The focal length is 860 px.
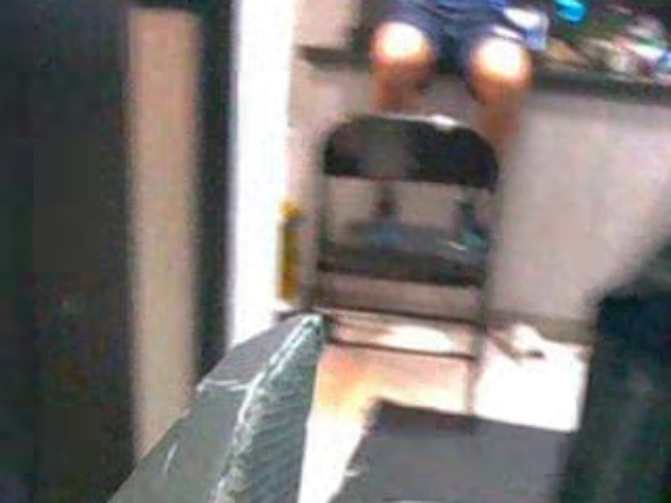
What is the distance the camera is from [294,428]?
3.77 inches

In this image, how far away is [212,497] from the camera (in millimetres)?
76

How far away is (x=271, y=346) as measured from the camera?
0.332 feet

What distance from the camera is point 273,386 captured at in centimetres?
9.1

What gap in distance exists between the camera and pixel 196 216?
3.647 feet

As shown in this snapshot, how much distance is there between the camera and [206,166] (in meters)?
1.104
